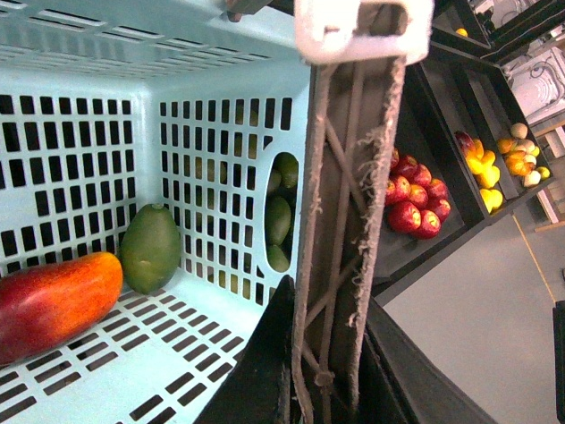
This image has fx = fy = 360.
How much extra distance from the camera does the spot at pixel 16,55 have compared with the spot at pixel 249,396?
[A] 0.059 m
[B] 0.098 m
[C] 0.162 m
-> [C]
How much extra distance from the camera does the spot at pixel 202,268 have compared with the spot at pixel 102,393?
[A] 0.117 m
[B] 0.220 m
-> [A]
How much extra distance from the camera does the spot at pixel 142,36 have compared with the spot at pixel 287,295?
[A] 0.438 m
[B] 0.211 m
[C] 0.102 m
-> [C]
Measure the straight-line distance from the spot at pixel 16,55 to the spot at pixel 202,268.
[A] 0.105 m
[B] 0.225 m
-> [B]
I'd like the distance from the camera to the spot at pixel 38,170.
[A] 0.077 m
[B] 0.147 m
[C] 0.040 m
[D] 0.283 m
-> [D]
